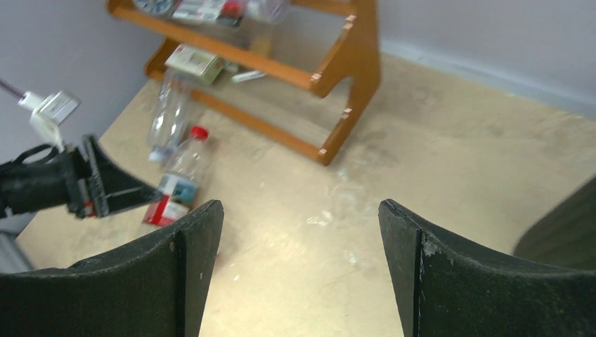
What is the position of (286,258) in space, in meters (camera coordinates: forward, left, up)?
(0.466, 0.026, -0.131)

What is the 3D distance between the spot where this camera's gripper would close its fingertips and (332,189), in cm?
34.1

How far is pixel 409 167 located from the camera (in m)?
0.466

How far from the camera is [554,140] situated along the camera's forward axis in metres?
0.424

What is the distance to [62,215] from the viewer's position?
62.9 centimetres

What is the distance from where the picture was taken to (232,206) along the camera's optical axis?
52.5 centimetres

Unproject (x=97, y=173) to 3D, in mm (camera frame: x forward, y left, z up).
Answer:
(356, 245, -1)

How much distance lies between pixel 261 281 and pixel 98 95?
1.799 feet

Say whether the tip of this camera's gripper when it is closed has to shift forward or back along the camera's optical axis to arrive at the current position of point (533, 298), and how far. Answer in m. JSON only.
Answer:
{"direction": "back", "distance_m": 0.098}

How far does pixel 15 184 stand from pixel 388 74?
21.63 inches

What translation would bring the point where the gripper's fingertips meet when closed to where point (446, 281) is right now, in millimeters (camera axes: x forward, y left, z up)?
(-69, -40, -13)

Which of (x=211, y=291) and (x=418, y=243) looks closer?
(x=418, y=243)

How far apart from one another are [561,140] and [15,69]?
895mm

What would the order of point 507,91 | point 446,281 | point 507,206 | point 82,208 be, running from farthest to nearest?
point 507,91 > point 507,206 > point 82,208 > point 446,281

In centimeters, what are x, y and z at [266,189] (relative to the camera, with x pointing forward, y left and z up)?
(52.0, 6.4, -2.9)

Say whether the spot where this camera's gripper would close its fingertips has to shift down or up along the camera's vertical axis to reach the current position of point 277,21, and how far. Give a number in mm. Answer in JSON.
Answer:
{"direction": "up", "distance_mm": 235}

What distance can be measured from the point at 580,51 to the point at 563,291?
1.610 feet

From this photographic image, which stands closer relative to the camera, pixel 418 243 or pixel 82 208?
pixel 418 243

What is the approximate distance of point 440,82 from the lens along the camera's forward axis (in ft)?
1.662

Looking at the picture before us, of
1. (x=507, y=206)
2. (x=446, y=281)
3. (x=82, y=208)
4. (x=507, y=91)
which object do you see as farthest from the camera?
(x=507, y=91)

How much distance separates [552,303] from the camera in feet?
0.164

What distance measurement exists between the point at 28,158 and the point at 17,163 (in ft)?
0.138

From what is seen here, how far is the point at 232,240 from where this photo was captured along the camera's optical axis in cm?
50.1

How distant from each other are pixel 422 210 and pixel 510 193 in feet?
0.390

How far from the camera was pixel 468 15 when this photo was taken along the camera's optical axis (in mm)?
423

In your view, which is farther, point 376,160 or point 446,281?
point 376,160

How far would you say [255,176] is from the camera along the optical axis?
21.05 inches
